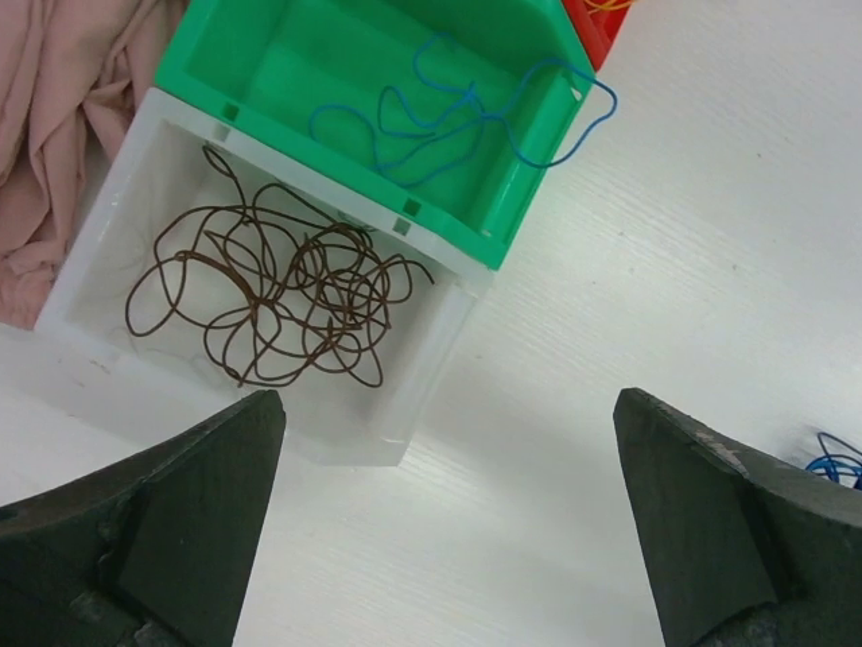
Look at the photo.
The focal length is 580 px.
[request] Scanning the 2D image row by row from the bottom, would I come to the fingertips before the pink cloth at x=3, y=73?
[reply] Yes.
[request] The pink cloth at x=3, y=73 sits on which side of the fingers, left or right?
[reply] Left.
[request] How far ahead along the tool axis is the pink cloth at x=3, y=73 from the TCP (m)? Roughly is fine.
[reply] 0.16 m.
